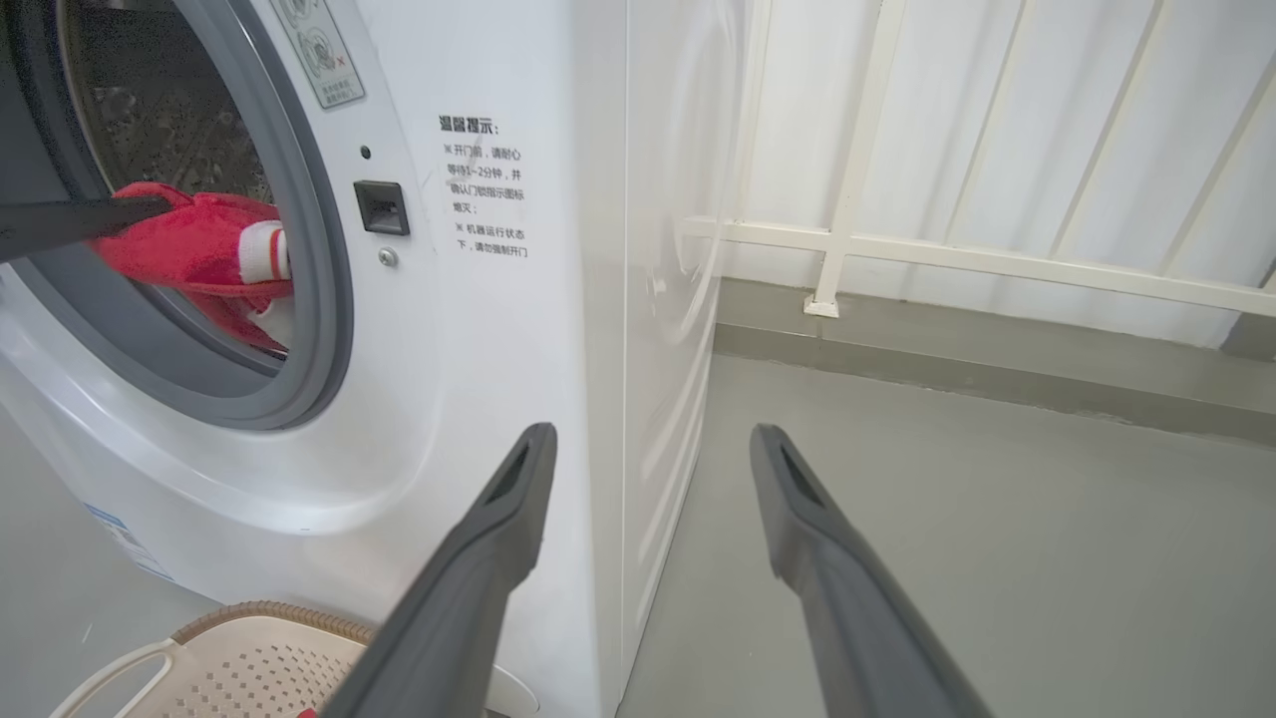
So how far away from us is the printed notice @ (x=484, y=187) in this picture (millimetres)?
approx. 167 millimetres

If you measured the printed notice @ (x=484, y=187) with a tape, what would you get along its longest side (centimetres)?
approx. 4.5 centimetres

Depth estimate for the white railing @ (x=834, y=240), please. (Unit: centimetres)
approx. 87.9 centimetres

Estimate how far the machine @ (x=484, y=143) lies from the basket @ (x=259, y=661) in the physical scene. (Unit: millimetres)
approx. 452 millimetres

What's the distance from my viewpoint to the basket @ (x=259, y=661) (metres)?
approx. 0.375 metres

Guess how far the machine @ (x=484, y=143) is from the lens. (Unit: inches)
approx. 6.3 inches

